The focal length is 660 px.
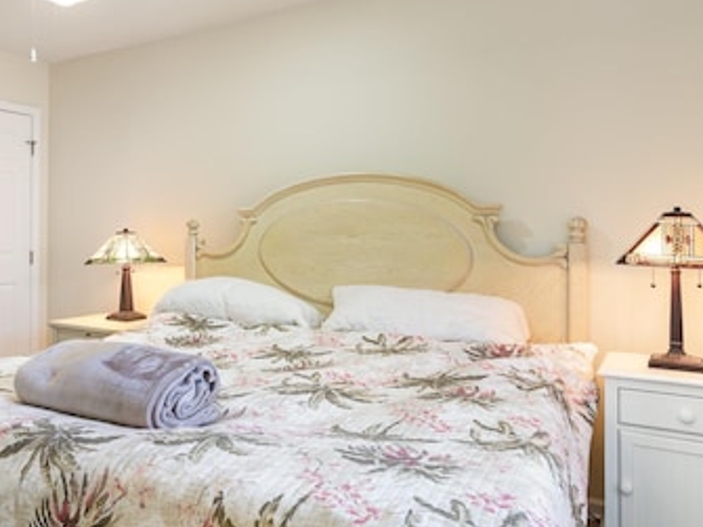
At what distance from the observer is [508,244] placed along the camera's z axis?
10.2 feet

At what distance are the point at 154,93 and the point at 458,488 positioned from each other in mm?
3366

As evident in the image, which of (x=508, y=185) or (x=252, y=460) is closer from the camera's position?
(x=252, y=460)

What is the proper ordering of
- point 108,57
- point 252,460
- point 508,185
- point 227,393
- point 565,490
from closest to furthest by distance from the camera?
point 252,460, point 565,490, point 227,393, point 508,185, point 108,57

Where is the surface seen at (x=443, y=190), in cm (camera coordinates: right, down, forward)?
(40, -34, 312)

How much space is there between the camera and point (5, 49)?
3.94 m

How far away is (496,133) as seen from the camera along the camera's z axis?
3119 millimetres

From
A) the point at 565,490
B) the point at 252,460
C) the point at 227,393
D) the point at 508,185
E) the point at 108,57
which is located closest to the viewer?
the point at 252,460

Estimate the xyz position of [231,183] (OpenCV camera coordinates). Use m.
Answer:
(-0.69, -0.46, 3.70)

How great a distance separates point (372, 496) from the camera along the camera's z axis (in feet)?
3.83

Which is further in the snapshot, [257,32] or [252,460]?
[257,32]

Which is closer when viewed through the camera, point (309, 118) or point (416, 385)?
point (416, 385)

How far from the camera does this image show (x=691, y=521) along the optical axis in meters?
2.40

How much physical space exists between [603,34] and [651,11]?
0.59ft

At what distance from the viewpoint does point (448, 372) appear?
224cm

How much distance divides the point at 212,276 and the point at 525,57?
1877 mm

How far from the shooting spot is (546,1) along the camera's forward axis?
301 cm

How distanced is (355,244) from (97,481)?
213 centimetres

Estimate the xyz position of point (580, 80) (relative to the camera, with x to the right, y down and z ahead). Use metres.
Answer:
(0.93, -0.78, 2.97)

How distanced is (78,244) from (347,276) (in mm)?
2077

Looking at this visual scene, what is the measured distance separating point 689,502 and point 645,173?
1233 mm

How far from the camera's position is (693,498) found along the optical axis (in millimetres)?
2404

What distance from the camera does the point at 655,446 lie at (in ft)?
7.99
